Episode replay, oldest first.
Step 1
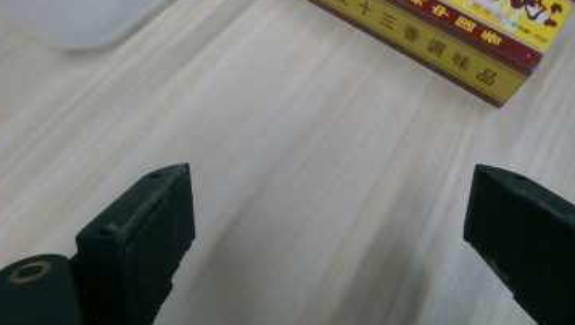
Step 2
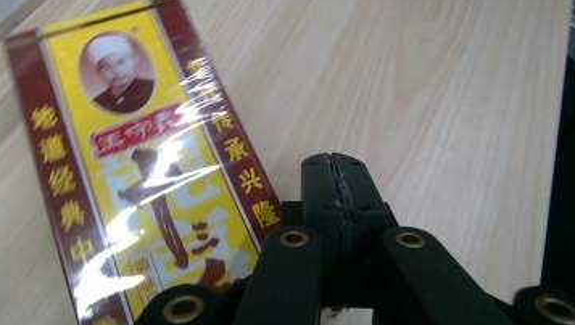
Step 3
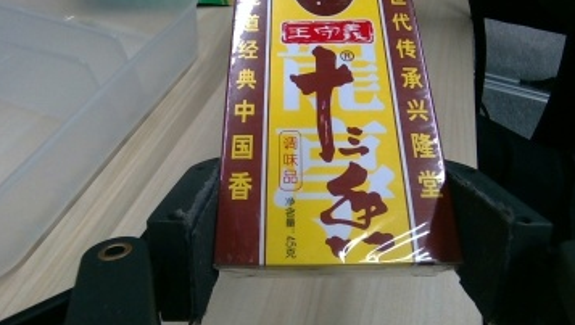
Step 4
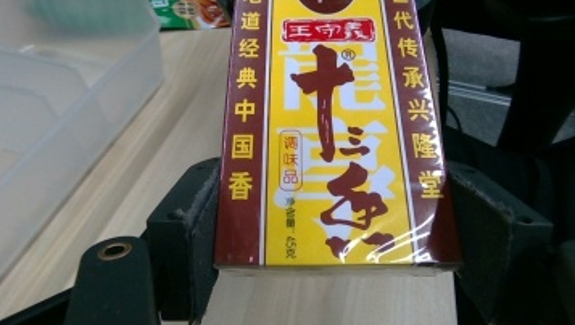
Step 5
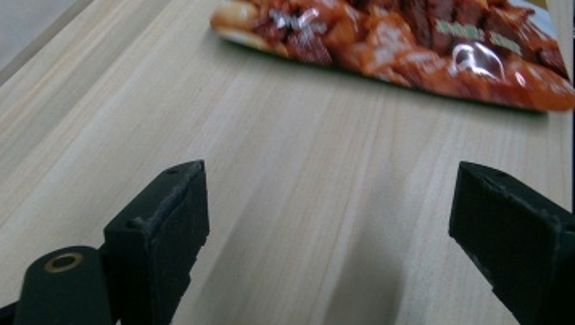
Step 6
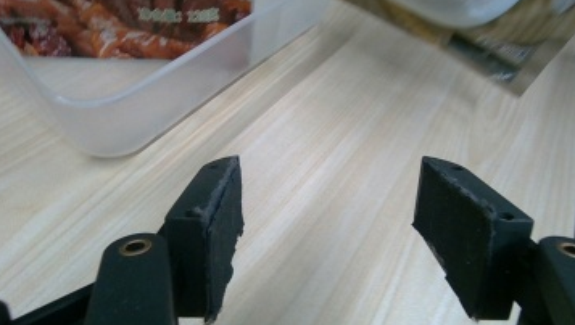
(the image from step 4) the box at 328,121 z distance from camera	8.5 centimeters
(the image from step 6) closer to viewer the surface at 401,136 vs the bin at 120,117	the bin at 120,117
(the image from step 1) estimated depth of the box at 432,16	13.3 centimeters
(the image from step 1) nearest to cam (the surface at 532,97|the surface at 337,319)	the surface at 337,319
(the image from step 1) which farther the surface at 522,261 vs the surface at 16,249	the surface at 16,249
